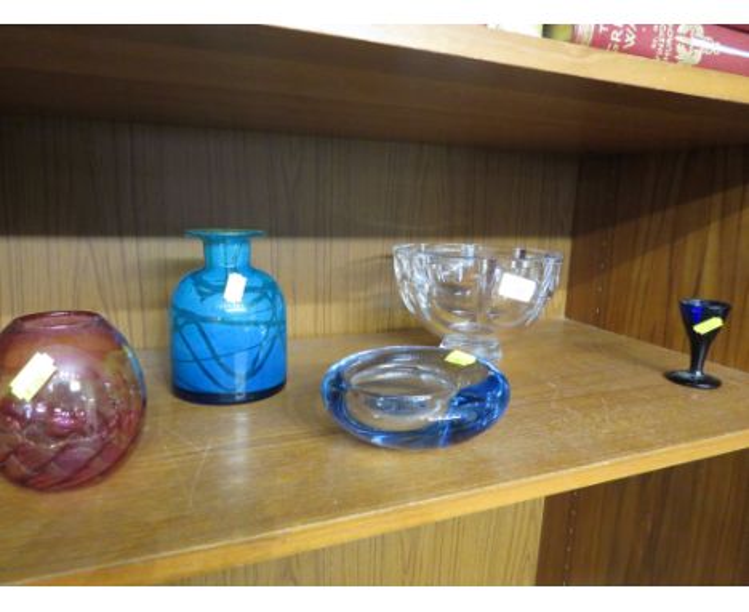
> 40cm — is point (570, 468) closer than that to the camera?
no
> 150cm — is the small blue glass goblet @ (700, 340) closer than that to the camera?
yes
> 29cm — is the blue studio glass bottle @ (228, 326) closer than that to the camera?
no
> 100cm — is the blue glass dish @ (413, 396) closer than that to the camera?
yes
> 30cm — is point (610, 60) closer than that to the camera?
no
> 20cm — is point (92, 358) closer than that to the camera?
no
